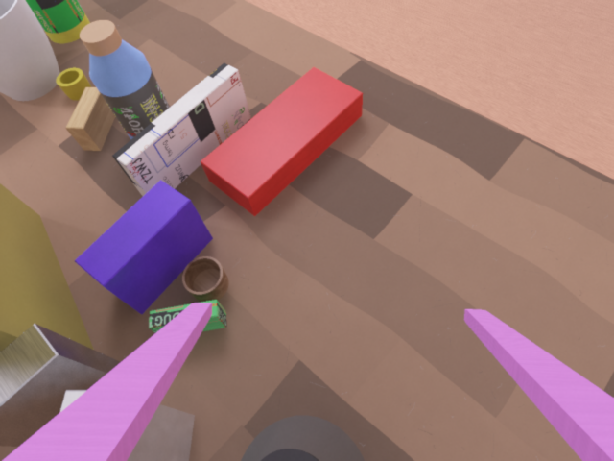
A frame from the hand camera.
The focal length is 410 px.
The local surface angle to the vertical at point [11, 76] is 9°.
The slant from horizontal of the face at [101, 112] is 90°.
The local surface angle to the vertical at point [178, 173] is 0°.
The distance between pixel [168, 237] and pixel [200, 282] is 5.3 cm.
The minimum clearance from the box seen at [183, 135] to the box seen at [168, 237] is 3.6 cm.
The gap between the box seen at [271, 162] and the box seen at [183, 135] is 2.2 cm.
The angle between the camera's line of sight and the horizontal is 60°.
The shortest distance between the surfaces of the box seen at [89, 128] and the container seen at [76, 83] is 3.5 cm.
